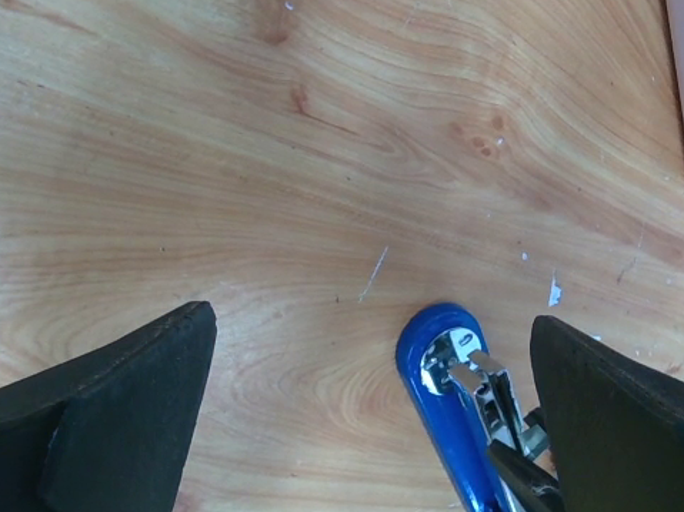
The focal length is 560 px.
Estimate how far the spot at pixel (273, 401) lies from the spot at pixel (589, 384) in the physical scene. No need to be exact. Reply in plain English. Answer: The distance is about 12 cm.
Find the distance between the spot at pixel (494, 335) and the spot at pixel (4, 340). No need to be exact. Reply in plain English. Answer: The distance is about 18 cm.
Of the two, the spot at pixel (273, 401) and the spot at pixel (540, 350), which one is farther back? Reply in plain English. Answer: The spot at pixel (273, 401), I'd say.
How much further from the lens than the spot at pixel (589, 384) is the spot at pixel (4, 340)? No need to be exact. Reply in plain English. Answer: The spot at pixel (4, 340) is farther by 5 cm.
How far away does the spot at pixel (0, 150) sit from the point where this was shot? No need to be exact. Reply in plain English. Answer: Roughly 14 cm.
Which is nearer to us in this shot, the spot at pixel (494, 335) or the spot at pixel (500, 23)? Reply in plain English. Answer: That would be the spot at pixel (500, 23).
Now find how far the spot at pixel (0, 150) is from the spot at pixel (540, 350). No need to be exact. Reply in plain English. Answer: approx 15 cm
